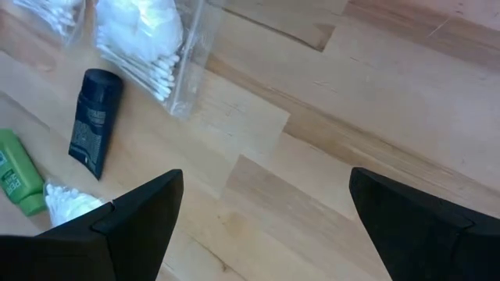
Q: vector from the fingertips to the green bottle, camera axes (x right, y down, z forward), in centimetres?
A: (-25.0, 2.6, 15.8)
